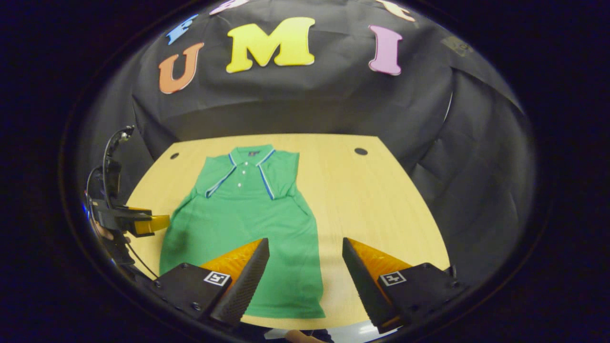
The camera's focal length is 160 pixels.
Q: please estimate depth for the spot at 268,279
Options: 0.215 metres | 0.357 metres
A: 0.215 metres
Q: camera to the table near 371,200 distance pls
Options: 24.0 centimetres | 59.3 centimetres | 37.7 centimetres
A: 37.7 centimetres
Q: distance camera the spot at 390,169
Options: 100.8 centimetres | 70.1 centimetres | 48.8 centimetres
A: 48.8 centimetres
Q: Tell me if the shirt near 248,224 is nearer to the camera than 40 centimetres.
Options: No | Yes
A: Yes
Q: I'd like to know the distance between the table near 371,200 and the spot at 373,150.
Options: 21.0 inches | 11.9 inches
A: 11.9 inches
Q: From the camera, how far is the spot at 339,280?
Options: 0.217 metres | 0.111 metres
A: 0.217 metres
